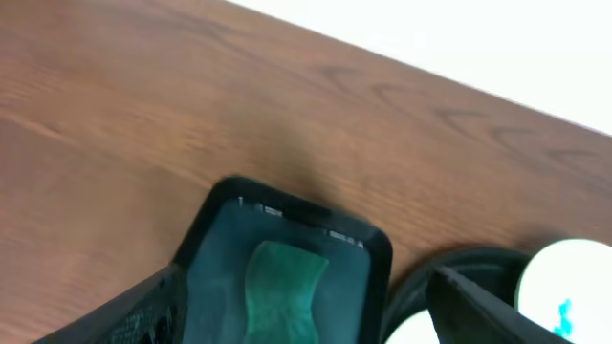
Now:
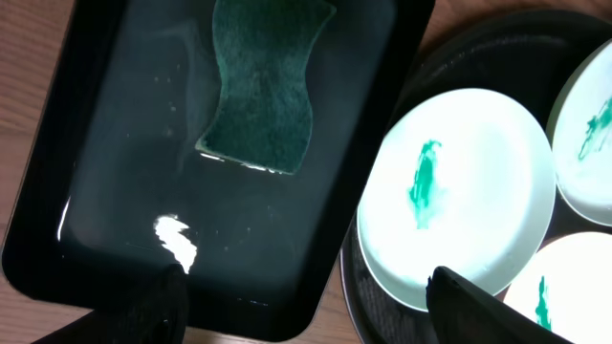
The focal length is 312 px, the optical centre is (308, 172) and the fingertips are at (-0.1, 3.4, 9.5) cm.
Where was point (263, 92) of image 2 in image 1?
[280, 324]
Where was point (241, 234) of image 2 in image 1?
out of view
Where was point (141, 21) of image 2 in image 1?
[196, 276]
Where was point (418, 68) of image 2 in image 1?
[393, 296]
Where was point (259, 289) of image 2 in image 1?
out of view
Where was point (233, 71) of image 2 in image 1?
[259, 309]
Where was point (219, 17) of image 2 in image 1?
[251, 271]
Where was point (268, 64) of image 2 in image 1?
[284, 302]
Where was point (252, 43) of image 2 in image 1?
[272, 288]
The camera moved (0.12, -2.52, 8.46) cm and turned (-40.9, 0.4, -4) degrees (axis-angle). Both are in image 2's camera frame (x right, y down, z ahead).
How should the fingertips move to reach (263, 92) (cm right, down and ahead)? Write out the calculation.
In image 1: (280, 324)
Lens distortion: small
Corrected for the turn = (280, 324) rotated by (40.9, -0.4, 4) degrees = (278, 87)
Parallax in x = 278 - 263 = 15 px
Pixels from centre = 278 - 308 = -30 px
Depth = (focal length * move right - pixels from centre * move ahead) / parallax = (312 * 0.12 - (-30) * 8.46) / 15 = (37.44 - (-253.8)) / 15 = 291.24 / 15 = 19.4 cm
Right of the camera = (x - centre x) * depth / focal length = (263 - 308) * 19.4 / 312 = -2.8 cm
Down from the camera = (y - centre y) * depth / focal length = (92 - 172) * 19.4 / 312 = -5.0 cm
Offset = (right, down, depth) - fingertips = (-2.8, -5.0, 19.4) - (-0.1, 3.4, 9.5) = (-2.7, -8.4, 9.9) cm
Is that point where the fingertips would close? no
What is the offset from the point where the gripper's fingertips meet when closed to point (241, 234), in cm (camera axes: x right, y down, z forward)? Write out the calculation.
In image 1: out of view, so can't triangulate
Estimated depth ~ 23.4 cm
Right of the camera = (x - centre x) * depth / focal length = (241 - 308) * 23.4 / 312 = -5.0 cm
Down from the camera = (y - centre y) * depth / focal length = (234 - 172) * 23.4 / 312 = 4.6 cm
Offset = (right, down, depth) - fingertips = (-5.0, 4.6, 23.4) - (-0.1, 3.4, 9.5) = (-4.9, 1.2, 13.9) cm
Is that point where the fingertips would close? no
